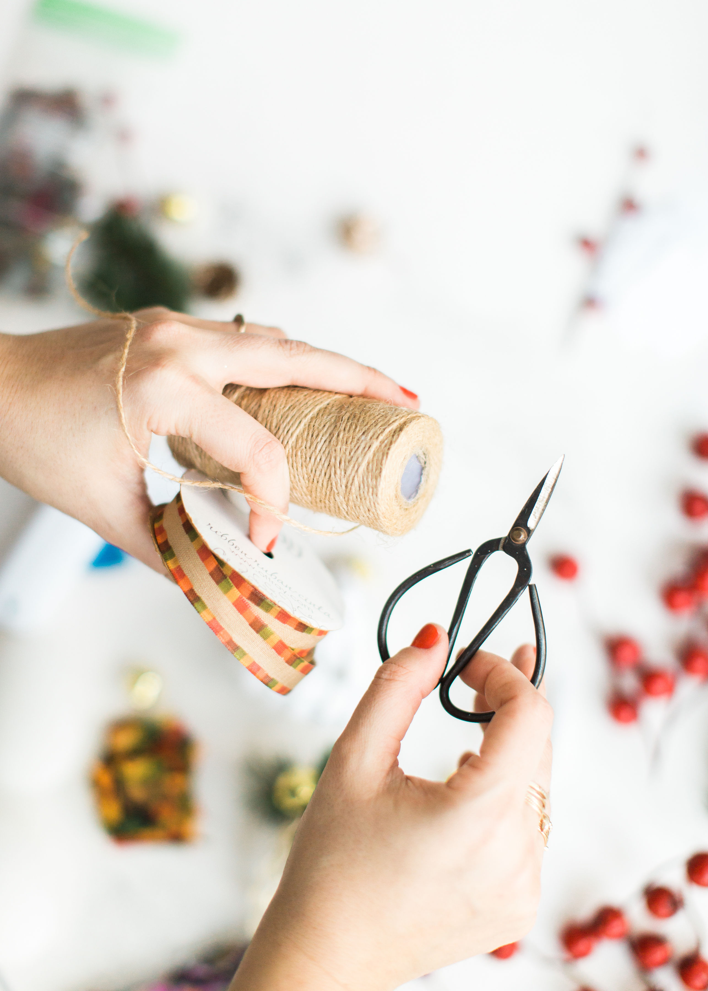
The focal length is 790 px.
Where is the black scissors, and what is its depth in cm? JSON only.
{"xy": [512, 596], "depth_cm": 26.2}
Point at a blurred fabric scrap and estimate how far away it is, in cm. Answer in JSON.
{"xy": [146, 781], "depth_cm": 37.3}
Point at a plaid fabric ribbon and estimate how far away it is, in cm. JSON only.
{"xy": [234, 606], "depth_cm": 25.8}
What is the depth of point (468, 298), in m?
0.425
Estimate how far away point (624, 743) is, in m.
0.383
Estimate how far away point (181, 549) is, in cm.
26.4
